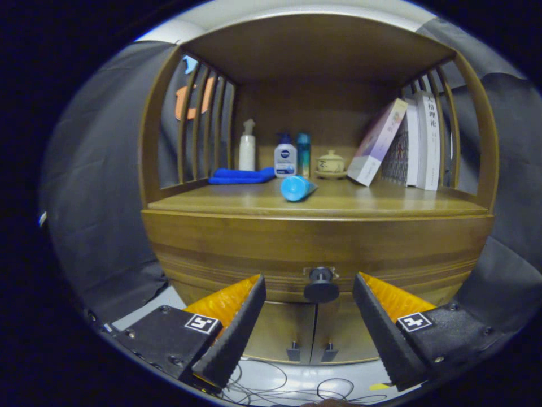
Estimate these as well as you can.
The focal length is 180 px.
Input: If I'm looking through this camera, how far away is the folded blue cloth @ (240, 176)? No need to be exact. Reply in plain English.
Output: The z-distance from the camera to the folded blue cloth @ (240, 176) is 0.41 m.
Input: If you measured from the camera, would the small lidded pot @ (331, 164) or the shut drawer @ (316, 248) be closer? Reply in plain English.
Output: In the comparison between the small lidded pot @ (331, 164) and the shut drawer @ (316, 248), the closer to the camera is the shut drawer.
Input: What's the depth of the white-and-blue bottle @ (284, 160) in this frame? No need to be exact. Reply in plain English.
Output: Along the camera's viewing axis, the white-and-blue bottle @ (284, 160) is 0.48 m out.
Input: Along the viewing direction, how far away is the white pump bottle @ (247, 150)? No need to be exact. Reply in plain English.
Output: Measured from the camera, the white pump bottle @ (247, 150) is 0.49 m away.
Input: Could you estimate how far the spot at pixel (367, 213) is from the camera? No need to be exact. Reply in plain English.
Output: The distance from the camera to the spot at pixel (367, 213) is 0.17 m.
